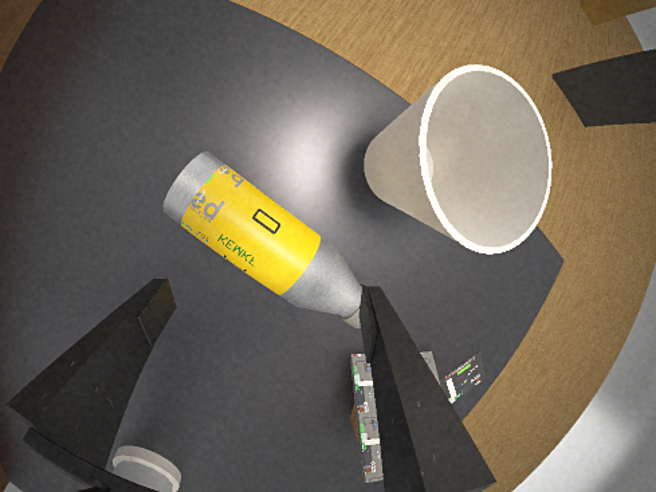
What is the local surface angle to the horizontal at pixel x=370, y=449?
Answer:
around 57°
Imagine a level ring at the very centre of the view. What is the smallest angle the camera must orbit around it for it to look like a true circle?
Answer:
around 17°
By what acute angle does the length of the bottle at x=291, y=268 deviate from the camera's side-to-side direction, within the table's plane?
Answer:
around 38°
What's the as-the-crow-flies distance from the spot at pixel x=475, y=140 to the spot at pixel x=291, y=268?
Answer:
around 0.14 m
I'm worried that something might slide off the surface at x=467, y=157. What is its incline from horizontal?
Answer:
around 83°
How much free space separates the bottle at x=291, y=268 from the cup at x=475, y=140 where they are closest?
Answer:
around 0.05 m
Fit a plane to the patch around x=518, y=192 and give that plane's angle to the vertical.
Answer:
around 7°
